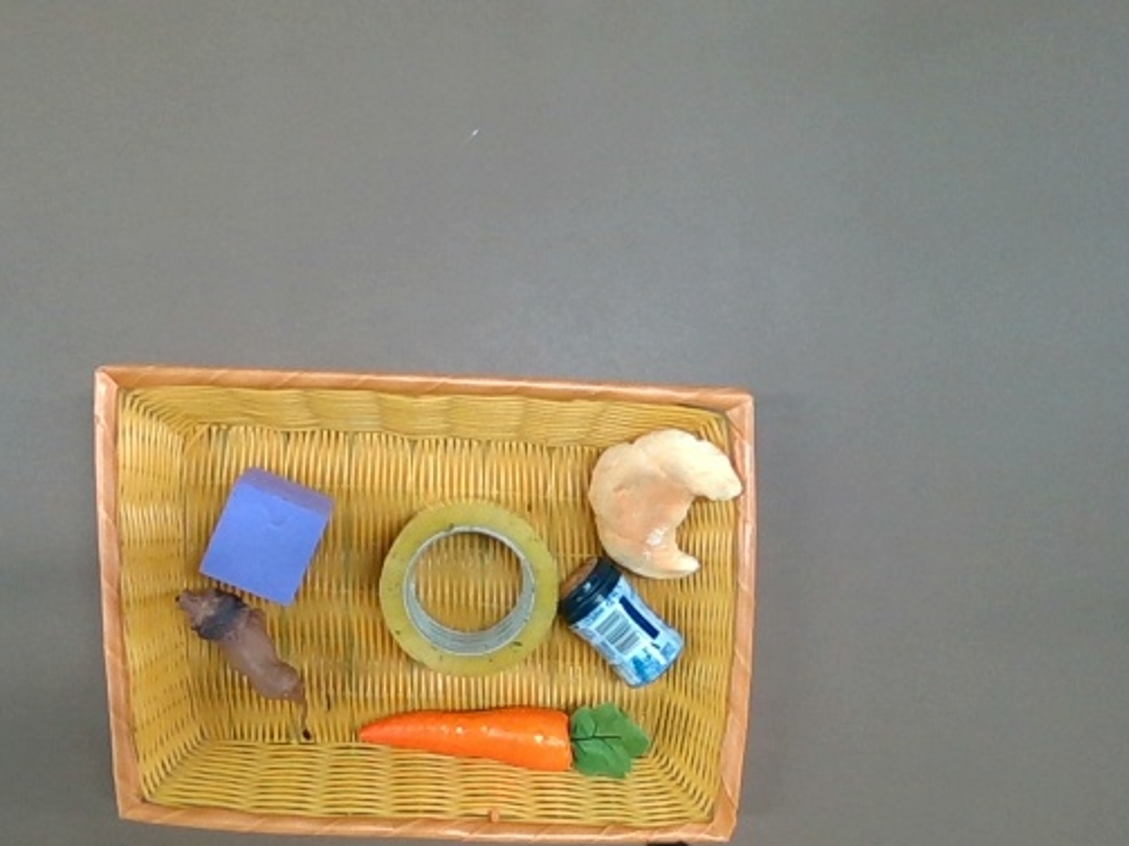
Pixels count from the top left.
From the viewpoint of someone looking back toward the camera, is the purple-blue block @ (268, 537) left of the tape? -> No.
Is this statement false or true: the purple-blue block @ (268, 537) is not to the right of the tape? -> True.
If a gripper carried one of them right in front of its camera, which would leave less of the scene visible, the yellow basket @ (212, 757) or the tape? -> The yellow basket.
